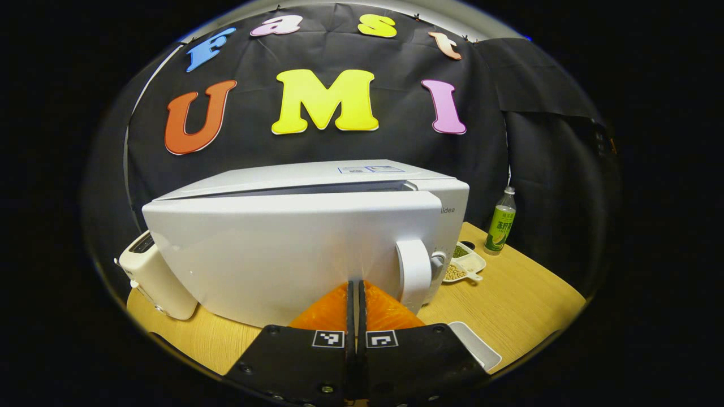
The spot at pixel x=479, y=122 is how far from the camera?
59.2 cm
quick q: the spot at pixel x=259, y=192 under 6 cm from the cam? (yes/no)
no
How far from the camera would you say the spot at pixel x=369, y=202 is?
12.1 cm
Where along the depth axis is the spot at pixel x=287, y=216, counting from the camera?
11.2 cm
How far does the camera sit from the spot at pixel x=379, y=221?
12.3 cm
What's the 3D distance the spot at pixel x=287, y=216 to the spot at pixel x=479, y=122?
86.0 cm
